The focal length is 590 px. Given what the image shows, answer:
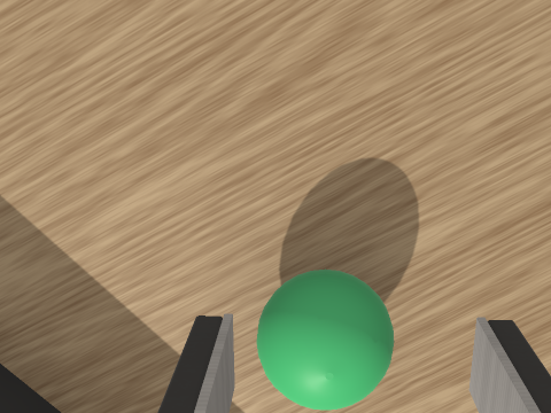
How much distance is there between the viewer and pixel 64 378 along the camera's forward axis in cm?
28.5

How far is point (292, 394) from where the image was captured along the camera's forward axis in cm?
22.8

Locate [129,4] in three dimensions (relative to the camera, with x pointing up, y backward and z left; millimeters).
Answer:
(80, -236, 58)

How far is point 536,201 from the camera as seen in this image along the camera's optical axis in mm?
255

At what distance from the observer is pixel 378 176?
254 millimetres

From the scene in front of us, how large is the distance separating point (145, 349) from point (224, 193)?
0.09 metres

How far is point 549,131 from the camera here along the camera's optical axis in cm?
24.6

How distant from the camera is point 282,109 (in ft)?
0.81

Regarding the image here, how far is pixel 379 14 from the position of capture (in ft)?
0.77

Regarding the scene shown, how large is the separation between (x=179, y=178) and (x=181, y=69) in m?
0.05

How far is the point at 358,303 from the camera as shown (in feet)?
0.74

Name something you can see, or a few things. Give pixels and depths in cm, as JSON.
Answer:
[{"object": "ball", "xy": [325, 340], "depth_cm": 21.7}]

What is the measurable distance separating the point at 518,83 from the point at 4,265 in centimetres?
23.7

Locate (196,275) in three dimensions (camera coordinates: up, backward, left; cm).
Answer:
(-3.1, -26.9, 3.5)
